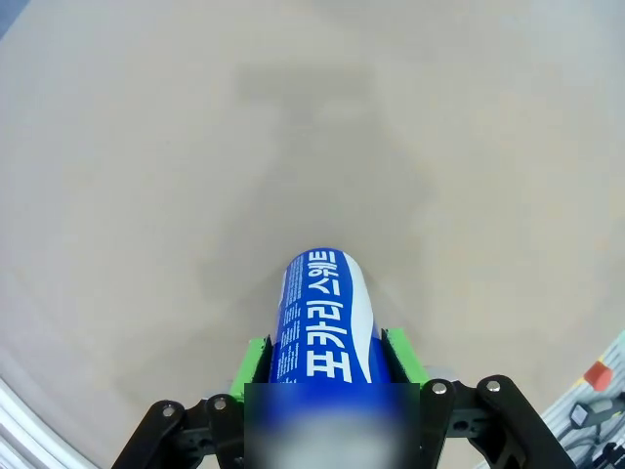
distance from camera to the surface at 445,406 - 9.2 centimeters
the surface at 269,125 z distance from camera - 20.1 centimeters
farther of the surface at 479,422 and the surface at 328,122 - The surface at 328,122
the surface at 21,320 depth - 21.8 centimeters
Euclidean distance the surface at 195,416 to the surface at 375,390 - 5.6 centimeters
the surface at 195,416 depth from viewpoint - 9.7 centimeters
